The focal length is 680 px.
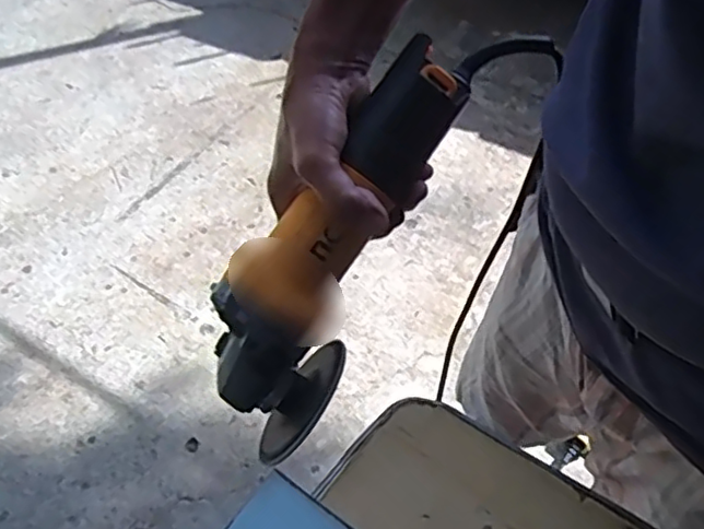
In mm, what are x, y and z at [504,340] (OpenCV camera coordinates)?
(133, 66, 592)

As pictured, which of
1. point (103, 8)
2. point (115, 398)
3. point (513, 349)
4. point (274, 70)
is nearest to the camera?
point (513, 349)

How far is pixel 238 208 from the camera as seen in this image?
5.311 feet

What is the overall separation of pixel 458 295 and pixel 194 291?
0.571 metres

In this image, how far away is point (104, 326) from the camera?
4.623 feet

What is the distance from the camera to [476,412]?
81.8cm

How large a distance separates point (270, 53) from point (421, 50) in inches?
66.60

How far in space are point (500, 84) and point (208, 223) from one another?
0.966 m

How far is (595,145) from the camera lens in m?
0.295

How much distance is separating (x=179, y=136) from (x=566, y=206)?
5.192ft

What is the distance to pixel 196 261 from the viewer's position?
151.6 cm

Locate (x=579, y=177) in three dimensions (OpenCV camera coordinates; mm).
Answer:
(103, -39, 308)

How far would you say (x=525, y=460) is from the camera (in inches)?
18.10

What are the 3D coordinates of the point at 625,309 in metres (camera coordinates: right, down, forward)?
(0.129, 0.021, 0.320)

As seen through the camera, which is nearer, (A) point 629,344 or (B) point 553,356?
(A) point 629,344

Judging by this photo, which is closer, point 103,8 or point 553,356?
point 553,356

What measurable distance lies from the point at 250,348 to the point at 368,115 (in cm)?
16.7

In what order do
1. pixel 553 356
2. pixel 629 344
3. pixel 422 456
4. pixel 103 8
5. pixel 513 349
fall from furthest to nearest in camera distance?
pixel 103 8, pixel 513 349, pixel 553 356, pixel 422 456, pixel 629 344

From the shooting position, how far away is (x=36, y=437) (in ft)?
4.107

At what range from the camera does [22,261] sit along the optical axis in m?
1.513

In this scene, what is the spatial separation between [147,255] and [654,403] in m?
1.322

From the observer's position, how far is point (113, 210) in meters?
1.616

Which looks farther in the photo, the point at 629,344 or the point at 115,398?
the point at 115,398
